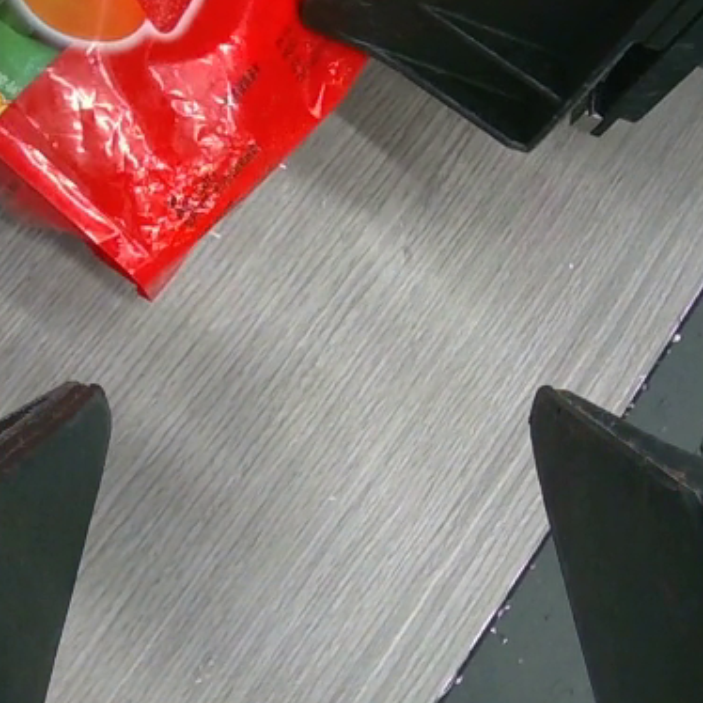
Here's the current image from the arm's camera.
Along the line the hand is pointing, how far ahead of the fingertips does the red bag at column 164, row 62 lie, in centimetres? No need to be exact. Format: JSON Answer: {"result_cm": 9}
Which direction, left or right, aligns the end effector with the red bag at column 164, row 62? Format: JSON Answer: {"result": "left"}
